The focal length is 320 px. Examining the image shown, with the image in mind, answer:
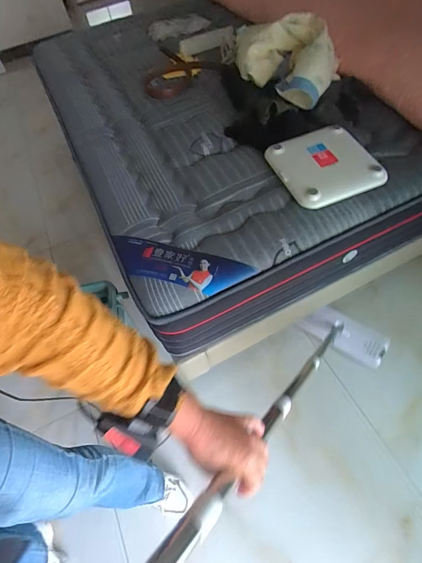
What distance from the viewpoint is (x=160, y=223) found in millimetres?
828

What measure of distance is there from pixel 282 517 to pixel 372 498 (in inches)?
10.10

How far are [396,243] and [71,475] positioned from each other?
3.153 feet

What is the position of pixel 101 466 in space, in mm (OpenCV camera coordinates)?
(-217, 365, 632)

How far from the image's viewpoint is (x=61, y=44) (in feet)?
5.449

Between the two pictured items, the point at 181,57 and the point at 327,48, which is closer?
the point at 327,48

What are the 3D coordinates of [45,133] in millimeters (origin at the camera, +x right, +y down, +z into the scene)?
(-1210, -1076, 2329)

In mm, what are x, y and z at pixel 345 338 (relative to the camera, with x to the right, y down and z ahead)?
(455, 192, 1081)

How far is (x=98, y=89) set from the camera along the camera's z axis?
4.201ft

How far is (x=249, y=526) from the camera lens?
92.7cm

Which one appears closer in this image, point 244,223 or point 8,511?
point 8,511

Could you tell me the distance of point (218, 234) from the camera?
0.787 m

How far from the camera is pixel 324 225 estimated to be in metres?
0.766

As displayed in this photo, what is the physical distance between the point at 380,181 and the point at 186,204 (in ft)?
1.611

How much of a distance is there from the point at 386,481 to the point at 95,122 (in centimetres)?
146.9

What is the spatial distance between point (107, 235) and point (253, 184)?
0.415m

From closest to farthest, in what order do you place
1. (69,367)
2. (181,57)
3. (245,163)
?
(69,367)
(245,163)
(181,57)

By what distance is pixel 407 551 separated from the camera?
80.5 centimetres

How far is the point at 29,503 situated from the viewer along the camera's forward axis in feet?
1.506

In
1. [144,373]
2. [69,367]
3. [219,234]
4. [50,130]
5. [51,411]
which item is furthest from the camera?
[50,130]

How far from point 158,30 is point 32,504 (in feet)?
6.169

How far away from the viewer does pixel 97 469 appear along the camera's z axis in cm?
61.6

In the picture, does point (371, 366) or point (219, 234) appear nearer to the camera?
point (219, 234)
